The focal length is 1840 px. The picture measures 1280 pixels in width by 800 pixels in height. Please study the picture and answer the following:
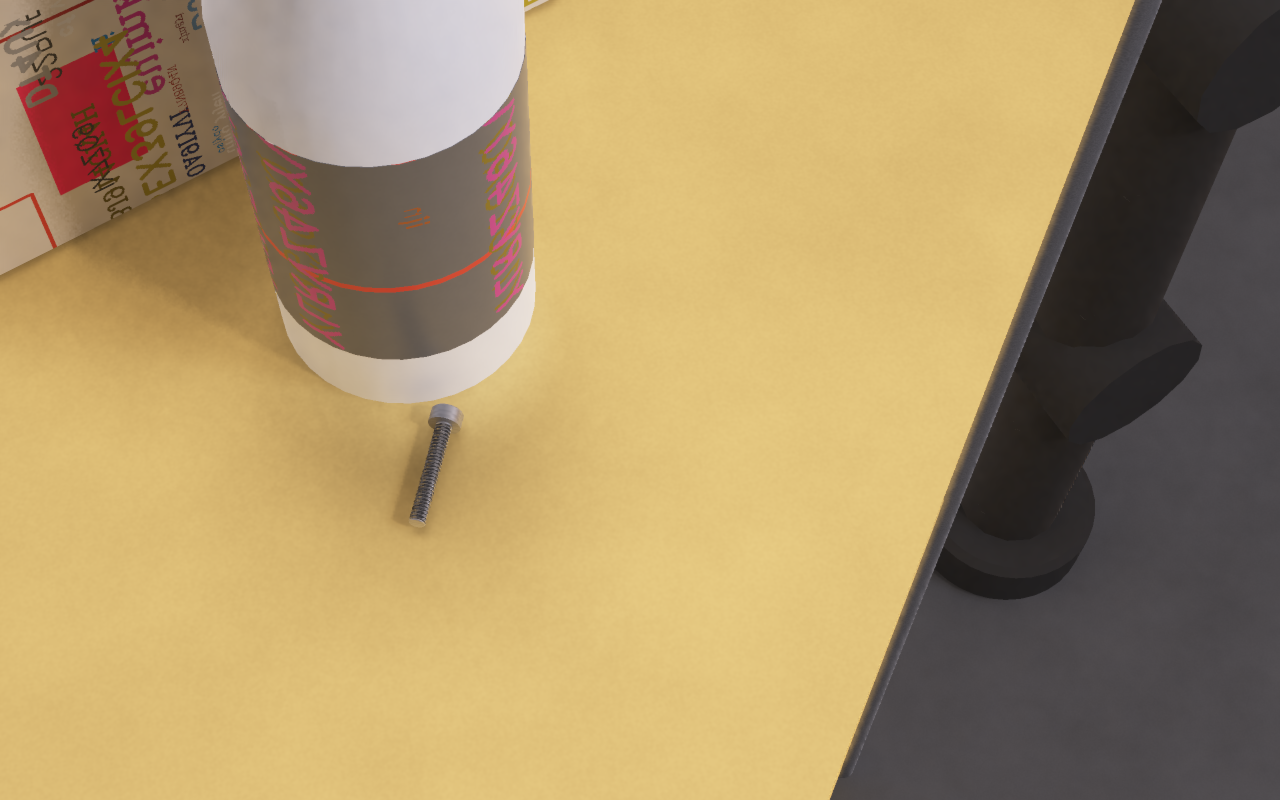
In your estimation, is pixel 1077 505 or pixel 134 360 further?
pixel 1077 505

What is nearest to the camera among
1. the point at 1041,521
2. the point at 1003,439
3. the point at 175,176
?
the point at 175,176

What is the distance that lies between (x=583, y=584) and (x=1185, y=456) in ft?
2.462

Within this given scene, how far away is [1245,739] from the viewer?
91.4 centimetres

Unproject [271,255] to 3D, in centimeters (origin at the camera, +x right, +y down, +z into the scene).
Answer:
(-6.0, -2.3, 29.9)

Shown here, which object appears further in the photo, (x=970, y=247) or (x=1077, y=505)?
(x=1077, y=505)

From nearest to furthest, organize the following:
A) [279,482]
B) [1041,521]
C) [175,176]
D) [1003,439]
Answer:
1. [279,482]
2. [175,176]
3. [1003,439]
4. [1041,521]

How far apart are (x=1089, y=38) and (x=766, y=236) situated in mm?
82

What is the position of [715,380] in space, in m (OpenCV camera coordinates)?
(0.013, -0.003, 0.325)

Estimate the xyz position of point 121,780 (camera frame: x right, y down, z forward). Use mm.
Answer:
(-81, 59, 287)

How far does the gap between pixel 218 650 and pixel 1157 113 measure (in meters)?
0.430

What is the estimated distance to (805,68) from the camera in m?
0.361

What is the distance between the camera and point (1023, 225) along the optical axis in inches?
13.53

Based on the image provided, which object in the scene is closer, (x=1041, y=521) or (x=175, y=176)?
(x=175, y=176)

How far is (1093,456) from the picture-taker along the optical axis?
990mm

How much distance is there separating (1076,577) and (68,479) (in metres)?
0.723

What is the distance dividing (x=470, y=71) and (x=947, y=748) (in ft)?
2.327

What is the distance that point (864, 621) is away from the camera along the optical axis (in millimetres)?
303

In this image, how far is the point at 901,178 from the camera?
1.143 ft

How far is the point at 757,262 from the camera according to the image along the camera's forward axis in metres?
0.338

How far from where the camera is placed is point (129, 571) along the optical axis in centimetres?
30.4

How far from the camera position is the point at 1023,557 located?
921mm

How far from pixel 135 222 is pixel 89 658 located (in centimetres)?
8.5
